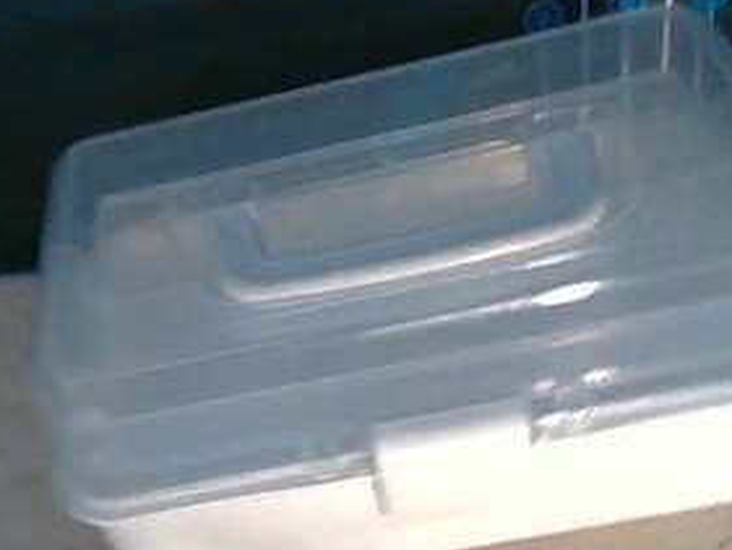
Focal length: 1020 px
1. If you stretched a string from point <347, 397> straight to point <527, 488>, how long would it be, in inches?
About 3 inches apart.
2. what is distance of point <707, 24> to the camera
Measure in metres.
It's roughly 0.38 metres from the lens.
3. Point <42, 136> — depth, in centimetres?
Depth: 52 centimetres.
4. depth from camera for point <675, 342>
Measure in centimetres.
It's 32 centimetres away.
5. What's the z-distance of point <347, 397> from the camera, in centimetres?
About 32 centimetres from the camera.
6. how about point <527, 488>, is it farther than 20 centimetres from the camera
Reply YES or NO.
YES.
